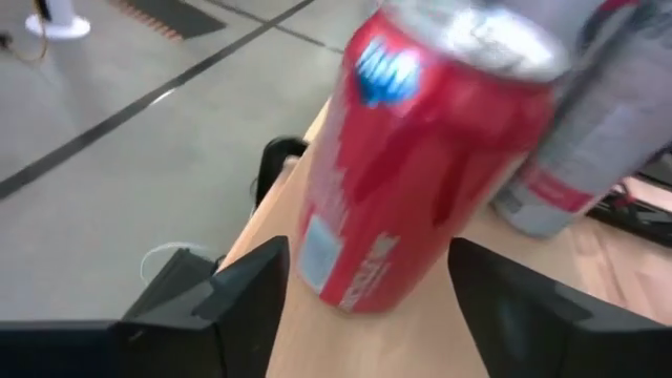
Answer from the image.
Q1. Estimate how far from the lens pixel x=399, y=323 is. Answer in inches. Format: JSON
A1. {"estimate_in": 6.2}

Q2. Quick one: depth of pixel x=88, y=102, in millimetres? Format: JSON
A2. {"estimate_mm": 1594}

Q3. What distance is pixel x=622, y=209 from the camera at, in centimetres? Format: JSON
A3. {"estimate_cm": 51.9}

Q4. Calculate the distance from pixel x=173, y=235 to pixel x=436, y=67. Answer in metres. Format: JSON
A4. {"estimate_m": 1.328}

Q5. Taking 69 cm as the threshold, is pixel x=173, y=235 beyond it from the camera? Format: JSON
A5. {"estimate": true}

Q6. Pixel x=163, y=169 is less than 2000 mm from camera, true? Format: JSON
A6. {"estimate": true}

